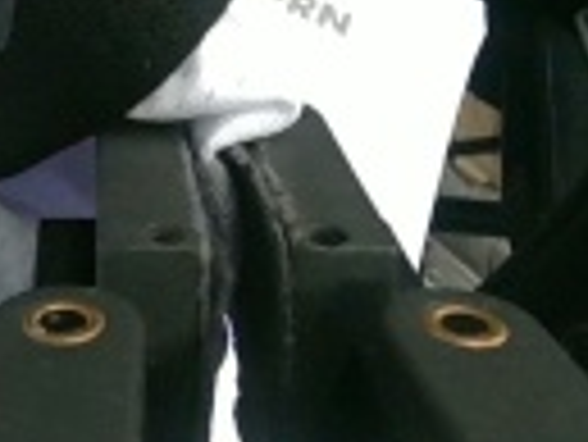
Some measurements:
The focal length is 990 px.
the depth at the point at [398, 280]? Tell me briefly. Looks like 8.2 centimetres.
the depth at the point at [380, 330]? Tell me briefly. Looks like 7.4 centimetres.
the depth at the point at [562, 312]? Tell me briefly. Looks like 40.3 centimetres.
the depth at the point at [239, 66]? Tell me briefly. Looks like 10.3 centimetres.
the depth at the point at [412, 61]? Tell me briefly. Looks like 23.5 centimetres.
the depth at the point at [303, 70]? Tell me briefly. Looks like 20.3 centimetres.
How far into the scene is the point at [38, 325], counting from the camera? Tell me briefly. Its depth is about 7.0 centimetres.
